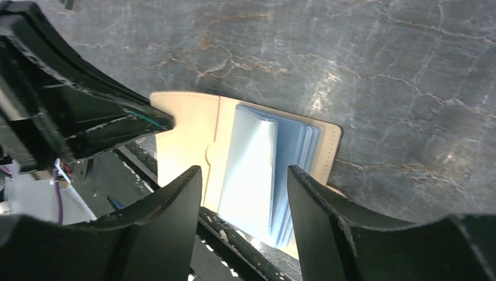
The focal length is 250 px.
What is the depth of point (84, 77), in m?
0.171
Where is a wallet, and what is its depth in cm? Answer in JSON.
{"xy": [240, 137], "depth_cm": 19.8}
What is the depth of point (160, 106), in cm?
21.7
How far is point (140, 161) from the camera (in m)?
0.303
